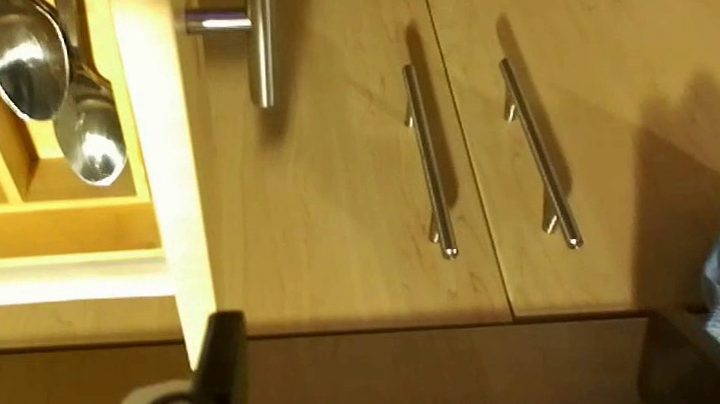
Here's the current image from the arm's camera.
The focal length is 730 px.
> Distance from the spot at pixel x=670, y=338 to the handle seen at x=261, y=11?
~0.204 m
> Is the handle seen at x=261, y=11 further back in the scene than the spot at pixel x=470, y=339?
no
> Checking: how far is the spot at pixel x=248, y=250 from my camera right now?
~0.558 m
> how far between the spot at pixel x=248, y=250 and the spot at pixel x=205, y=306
~0.226 m
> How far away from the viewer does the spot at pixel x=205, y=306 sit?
~0.332 m
